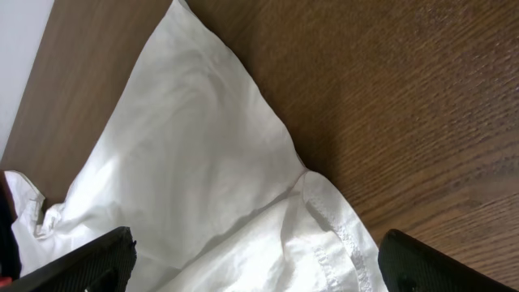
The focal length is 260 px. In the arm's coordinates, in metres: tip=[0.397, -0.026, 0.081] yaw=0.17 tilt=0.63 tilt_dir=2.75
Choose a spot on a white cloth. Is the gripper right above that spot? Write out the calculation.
White cloth: at (244, 224)
Going straight down, the gripper lands at: (329, 187)
Offset right in the picture ≈ -0.063 m
Offset up in the picture ≈ -0.038 m
Picture right, in the arm's axes = (cos(yaw), sin(yaw)) = (cos(0.17), sin(0.17)) = (0.986, 0.169)
Picture up, in the arm's axes = (-sin(yaw), cos(yaw)) = (-0.169, 0.986)
Move = offset right · picture right + offset up · picture up = -0.063 · (0.986, 0.169) + (-0.038) · (-0.169, 0.986) = (-0.056, -0.048) m
Goal = tip + move = (0.397, -0.026) + (-0.056, -0.048) = (0.341, -0.074) m
Length of the move = √((-0.056)² + (-0.048)²) = 0.074 m
Lined up (within 0.02 m)? 0.074 ≥ 0.02, so no
